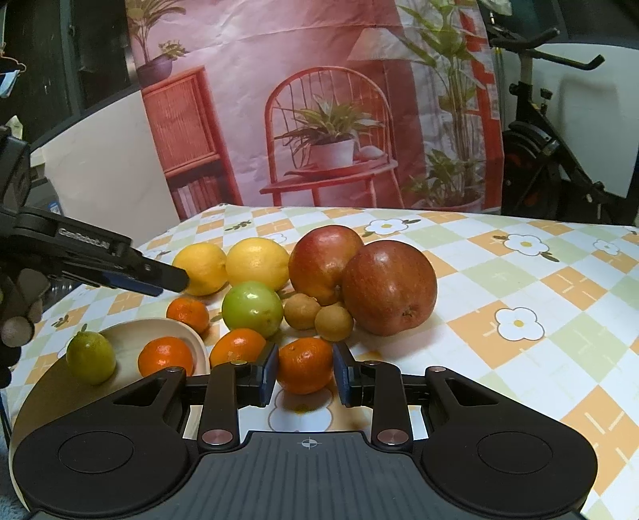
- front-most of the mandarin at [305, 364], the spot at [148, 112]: the mandarin at [305, 364]
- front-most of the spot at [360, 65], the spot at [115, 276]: the spot at [115, 276]
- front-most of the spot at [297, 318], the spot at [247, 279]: the spot at [297, 318]
